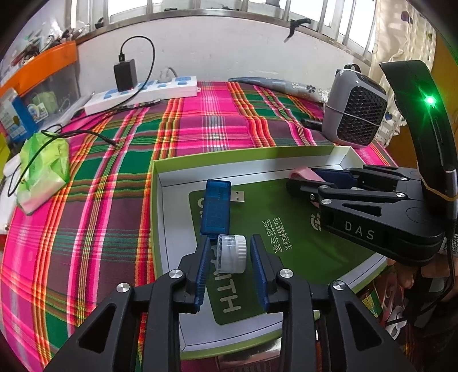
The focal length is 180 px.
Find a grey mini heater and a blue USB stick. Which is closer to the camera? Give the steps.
Grey mini heater: pixel (355, 110), depth ≈ 19.2 cm
Blue USB stick: pixel (215, 206), depth ≈ 13.9 cm
Compare the depths: 13.9 < 19.2
Answer: blue USB stick
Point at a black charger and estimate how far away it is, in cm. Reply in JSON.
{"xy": [125, 75], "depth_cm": 24.8}
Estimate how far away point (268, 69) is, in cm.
46.9
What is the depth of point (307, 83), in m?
0.514
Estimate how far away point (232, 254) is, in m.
0.107
